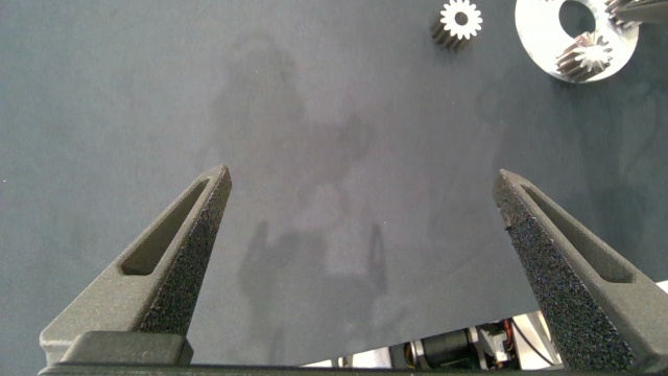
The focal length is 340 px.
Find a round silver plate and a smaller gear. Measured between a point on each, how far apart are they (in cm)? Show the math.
Round silver plate: pixel (546, 40), depth ~ 36.3 cm
Smaller gear: pixel (586, 57), depth ~ 33.9 cm
Gap in the image plane ~ 3.8 cm
Depth gap = 36.3 - 33.9 = 2.4 cm
Total distance = sqrt(gap in the image plane**2 + depth gap**2) = sqrt(3.8**2 + 2.4**2) = 4.5 cm
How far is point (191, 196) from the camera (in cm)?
10.3
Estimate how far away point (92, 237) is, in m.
0.294
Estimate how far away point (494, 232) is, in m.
0.338
